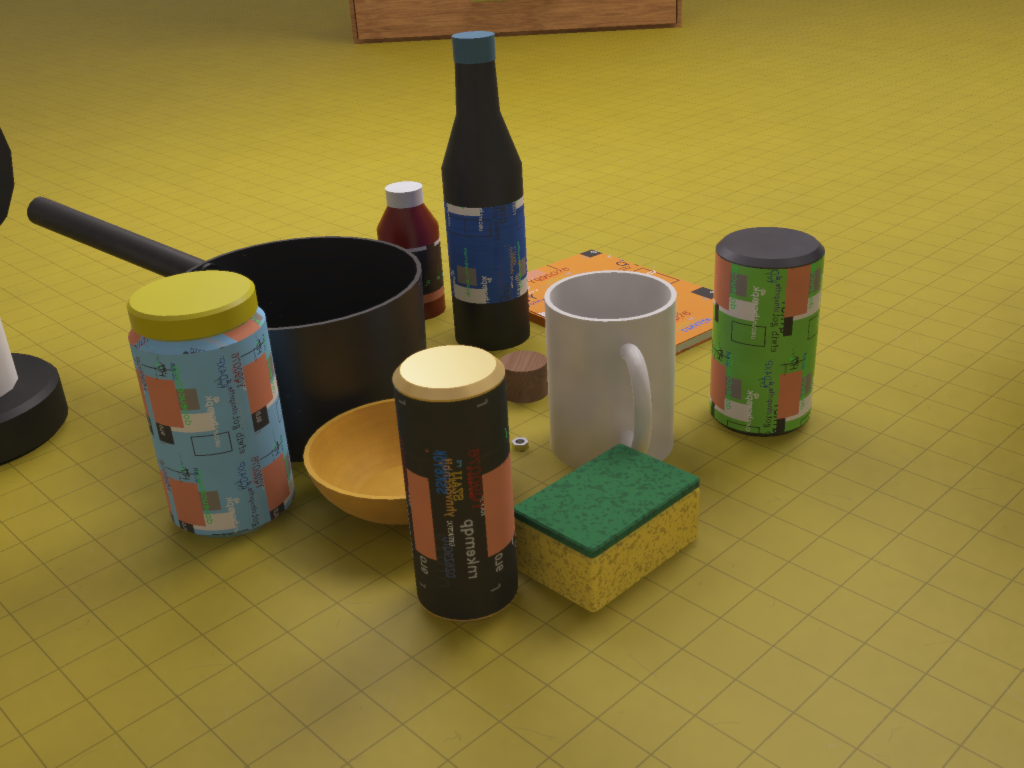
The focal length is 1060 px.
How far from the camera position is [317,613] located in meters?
0.549

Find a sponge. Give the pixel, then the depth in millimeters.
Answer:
[606, 525], 536 millimeters

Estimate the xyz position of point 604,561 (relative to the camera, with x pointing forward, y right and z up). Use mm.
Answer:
(528, 46, -88)

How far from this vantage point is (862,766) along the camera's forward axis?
44.3 cm

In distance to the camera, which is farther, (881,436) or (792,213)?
(792,213)

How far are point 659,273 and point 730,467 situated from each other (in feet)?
1.002

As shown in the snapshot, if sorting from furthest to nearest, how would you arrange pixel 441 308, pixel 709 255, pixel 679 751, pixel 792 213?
pixel 792 213 > pixel 709 255 > pixel 441 308 > pixel 679 751

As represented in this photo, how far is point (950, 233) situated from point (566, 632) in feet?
2.181

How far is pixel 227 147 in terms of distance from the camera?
56.45 inches

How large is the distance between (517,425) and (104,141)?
1.046m

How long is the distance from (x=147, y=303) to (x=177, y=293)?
0.70 inches

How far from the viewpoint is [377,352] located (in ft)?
2.216

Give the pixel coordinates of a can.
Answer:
(765, 329)

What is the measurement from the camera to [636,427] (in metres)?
0.600

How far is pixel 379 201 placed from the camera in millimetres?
1181

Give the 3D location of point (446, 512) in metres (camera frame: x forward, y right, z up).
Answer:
(0.502, -0.031, -0.061)

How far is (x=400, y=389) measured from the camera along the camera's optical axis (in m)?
0.485

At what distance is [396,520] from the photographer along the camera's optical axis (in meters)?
0.590

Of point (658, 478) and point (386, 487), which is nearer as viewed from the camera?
point (658, 478)
